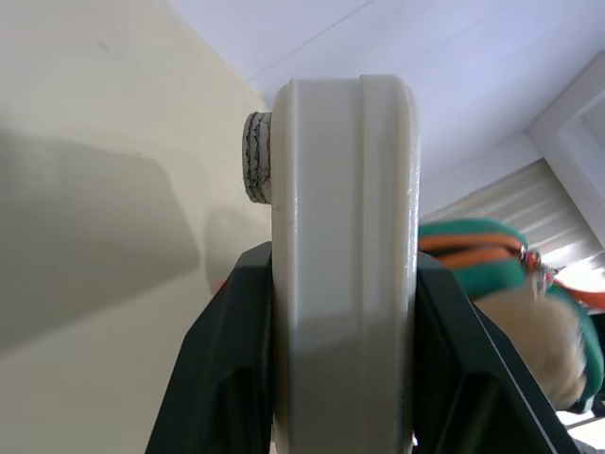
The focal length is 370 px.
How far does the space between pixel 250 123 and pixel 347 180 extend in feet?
0.092

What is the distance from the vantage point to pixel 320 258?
0.067 meters

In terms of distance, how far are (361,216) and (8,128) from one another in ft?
0.448

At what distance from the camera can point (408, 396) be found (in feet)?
0.222

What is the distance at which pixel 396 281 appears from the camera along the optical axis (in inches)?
2.62

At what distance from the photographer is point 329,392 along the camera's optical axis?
2.65 inches

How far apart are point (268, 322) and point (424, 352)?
28 mm

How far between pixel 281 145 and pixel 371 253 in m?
0.026

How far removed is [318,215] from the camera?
6.8 centimetres

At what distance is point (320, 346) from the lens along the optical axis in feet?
0.219

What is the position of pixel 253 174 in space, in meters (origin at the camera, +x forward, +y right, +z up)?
(0.080, -0.010, 0.011)

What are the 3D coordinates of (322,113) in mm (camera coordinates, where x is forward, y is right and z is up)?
(69, 4, 21)

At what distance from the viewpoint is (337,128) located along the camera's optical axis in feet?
0.226

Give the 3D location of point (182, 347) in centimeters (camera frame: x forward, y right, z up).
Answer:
(6.0, -1.9, -1.9)

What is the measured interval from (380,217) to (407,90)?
0.026 metres

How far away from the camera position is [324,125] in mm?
69

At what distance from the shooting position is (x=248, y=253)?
8.7 centimetres
